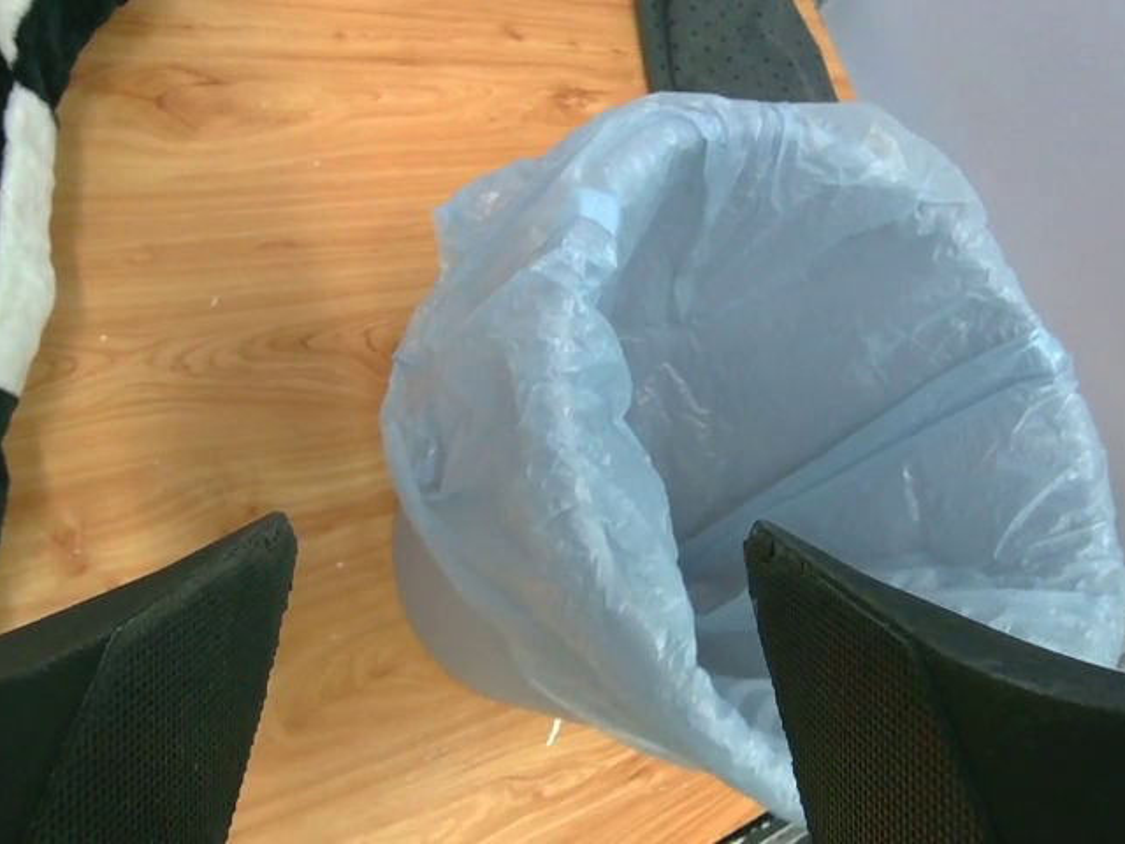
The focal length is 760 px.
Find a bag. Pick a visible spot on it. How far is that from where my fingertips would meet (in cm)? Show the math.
Where the fingertips would meet: pixel (514, 524), depth ≈ 14.9 cm
Bag: pixel (744, 317), depth ≈ 38.2 cm
Ahead = object depth − fingertip depth = 38.2 − 14.9 = 23.3 cm
Right of the fingertips ≈ 11.5 cm
Down from the fingertips ≈ -7.5 cm
Total distance = √(ahead² + right² + down²) = √(23.3² + 11.5² + (-7.5)²) = 27.0 cm
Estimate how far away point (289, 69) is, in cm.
52.2
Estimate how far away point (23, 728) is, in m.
0.069
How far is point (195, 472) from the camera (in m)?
0.421
